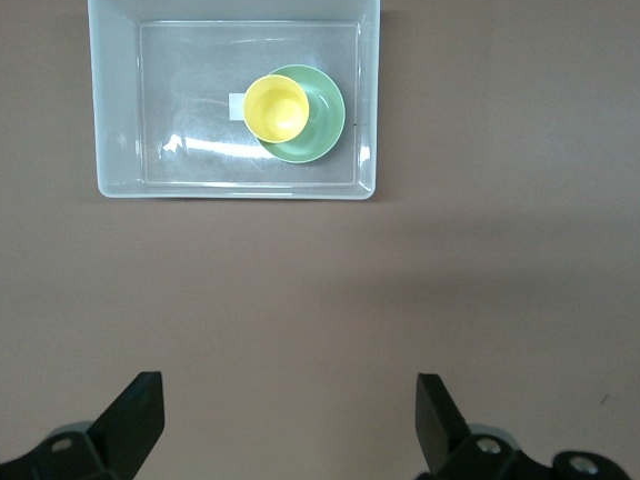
**How far are the cup at <276, 108> and the surface at <600, 427> from each other in m? Leave out the unit.**
0.653

**How far off is the cup at <276, 108> from whoever took this picture in m? Leave out the unit.**
0.521

**How far is the surface at <377, 442> from where the picture was taken in m? Leave out the unit.**
0.644

**I want to know how far the surface at <600, 427> is from the camera. Report lengths in m. Leave out the unit.**
0.638

